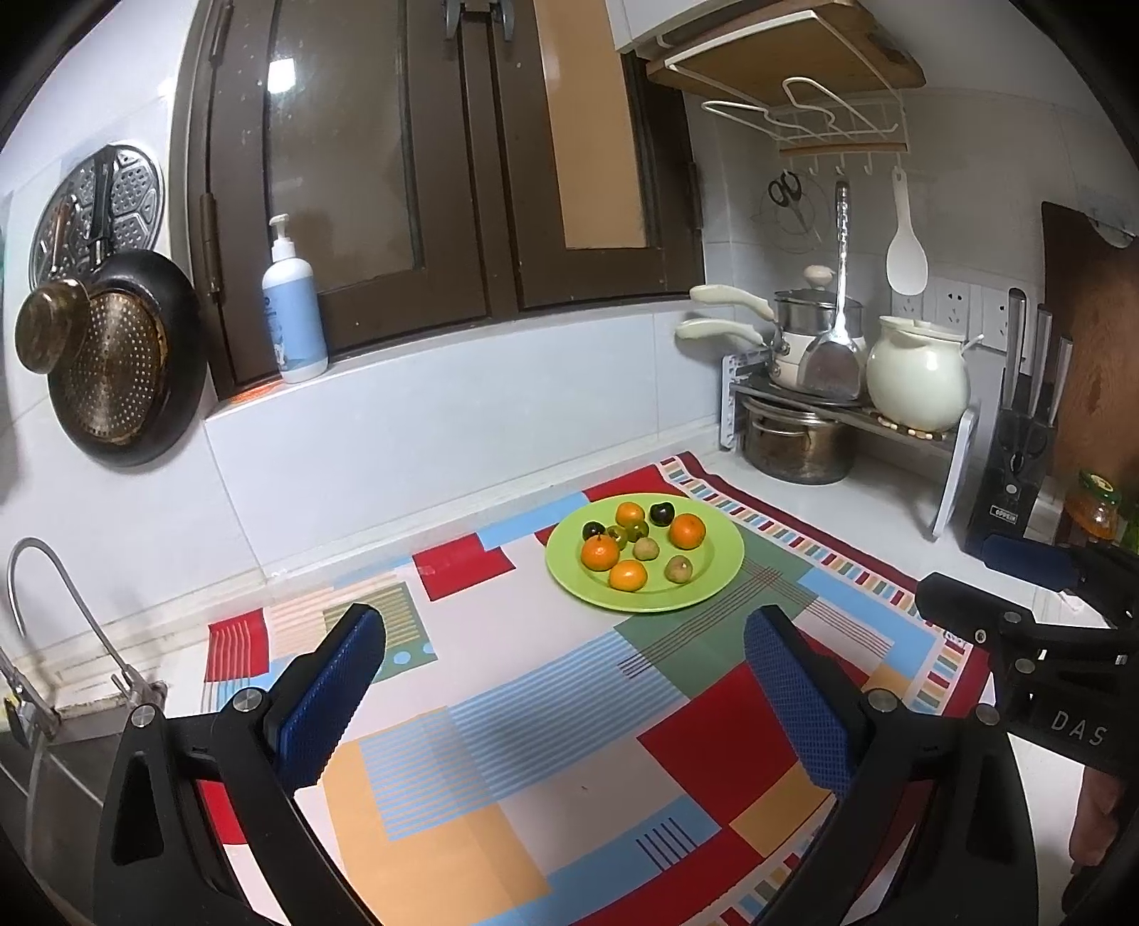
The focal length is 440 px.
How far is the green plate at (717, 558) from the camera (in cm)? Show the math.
Actual size ≈ 21.7 cm
Edges: (546, 552), (743, 552)
Size in pixels = 743 - 546 = 197 px
Distance = focal length × actual size / size in pixels = 440 × 21.7 / 197 = 48.5 cm
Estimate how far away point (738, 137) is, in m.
0.523
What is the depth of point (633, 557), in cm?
48.1
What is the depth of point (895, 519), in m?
0.473
